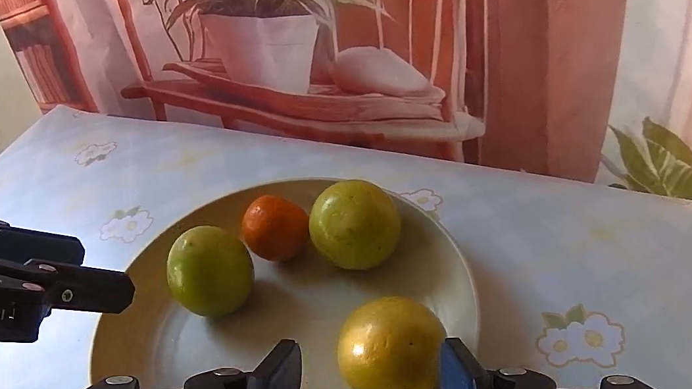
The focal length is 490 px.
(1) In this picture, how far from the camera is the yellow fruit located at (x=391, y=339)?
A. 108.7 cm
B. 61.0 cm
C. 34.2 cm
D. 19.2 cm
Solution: D
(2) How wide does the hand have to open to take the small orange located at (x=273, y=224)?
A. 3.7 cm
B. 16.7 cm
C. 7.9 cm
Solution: A
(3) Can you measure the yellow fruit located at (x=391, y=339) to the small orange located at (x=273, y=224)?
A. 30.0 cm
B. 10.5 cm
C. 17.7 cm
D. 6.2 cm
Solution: B
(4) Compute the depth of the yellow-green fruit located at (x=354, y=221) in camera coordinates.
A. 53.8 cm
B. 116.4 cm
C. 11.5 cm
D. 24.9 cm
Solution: D
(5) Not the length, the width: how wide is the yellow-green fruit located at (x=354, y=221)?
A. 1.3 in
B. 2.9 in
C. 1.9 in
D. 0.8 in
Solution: C
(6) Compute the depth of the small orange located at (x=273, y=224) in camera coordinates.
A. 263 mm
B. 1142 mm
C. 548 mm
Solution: A
